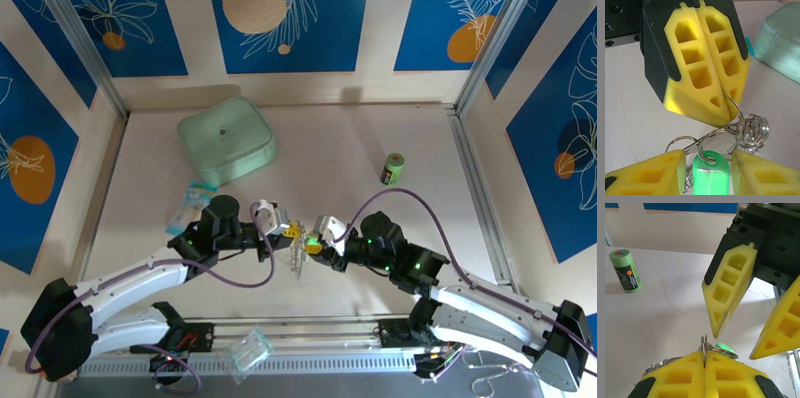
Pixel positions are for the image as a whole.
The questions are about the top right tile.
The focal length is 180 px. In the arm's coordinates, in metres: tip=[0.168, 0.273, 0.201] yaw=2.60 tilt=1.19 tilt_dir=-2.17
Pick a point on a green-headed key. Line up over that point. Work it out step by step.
Green-headed key: at (711, 178)
Spot straight below the gripper: (705, 168)
Gap right in the image ≈ 0.004 m
Gap up in the image ≈ -0.003 m
Image right, in the arm's axes = (cos(yaw), sin(yaw)) = (cos(2.60), sin(2.60)) = (-0.857, 0.516)
Image up, in the arm's axes = (-sin(yaw), cos(yaw)) = (-0.516, -0.857)
Move = gap right × image right + gap up × image up = 0.004 × (-0.857, 0.516) + (-0.003) × (-0.516, -0.857) = (-0.002, 0.005) m
New position = tip + move = (0.168, 0.273) + (-0.002, 0.005) = (0.166, 0.278) m
Length of the move = √((-0.002)² + 0.005²) = 0.005 m
Lined up to begin with (within 0.02 m)? 0.005 < 0.02, so yes
